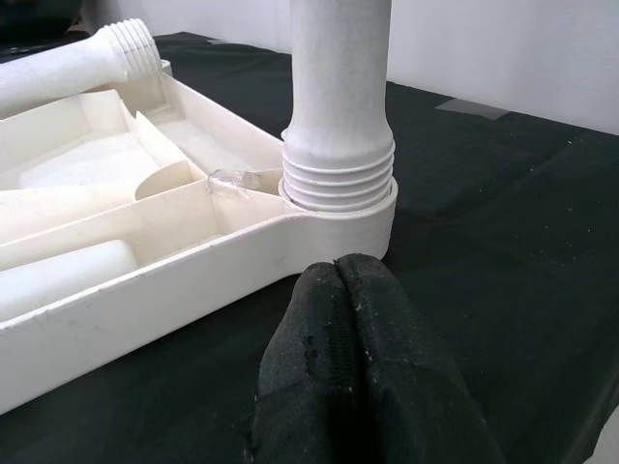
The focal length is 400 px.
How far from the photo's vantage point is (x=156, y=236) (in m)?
0.188

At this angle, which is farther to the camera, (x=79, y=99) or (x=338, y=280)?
(x=79, y=99)

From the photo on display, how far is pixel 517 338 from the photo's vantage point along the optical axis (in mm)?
162

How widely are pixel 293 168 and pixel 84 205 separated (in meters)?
0.105

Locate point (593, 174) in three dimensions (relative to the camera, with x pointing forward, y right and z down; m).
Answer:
(0.264, 0.188, -0.040)

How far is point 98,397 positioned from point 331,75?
5.79 inches

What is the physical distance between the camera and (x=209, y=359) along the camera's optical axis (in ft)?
0.511

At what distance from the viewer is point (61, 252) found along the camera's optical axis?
6.74 inches

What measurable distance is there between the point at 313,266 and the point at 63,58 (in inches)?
12.72

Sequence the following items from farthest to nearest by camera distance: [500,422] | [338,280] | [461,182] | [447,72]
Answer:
1. [447,72]
2. [461,182]
3. [500,422]
4. [338,280]

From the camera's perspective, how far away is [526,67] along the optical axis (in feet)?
1.138

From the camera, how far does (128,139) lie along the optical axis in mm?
332

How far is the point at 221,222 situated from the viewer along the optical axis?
0.665 feet

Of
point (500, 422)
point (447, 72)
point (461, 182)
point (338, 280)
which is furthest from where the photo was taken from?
point (447, 72)

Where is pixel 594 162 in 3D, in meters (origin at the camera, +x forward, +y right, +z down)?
(0.276, 0.197, -0.050)

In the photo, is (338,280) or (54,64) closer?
(338,280)

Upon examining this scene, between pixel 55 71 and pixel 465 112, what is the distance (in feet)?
1.129

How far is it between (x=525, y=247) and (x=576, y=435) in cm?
10.0

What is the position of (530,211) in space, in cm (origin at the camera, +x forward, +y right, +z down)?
(23.3, 12.8, -1.3)

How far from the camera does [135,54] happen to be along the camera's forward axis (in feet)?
1.055

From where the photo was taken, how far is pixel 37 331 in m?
0.125

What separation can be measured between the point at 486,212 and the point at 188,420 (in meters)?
0.191

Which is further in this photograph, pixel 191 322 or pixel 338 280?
pixel 191 322
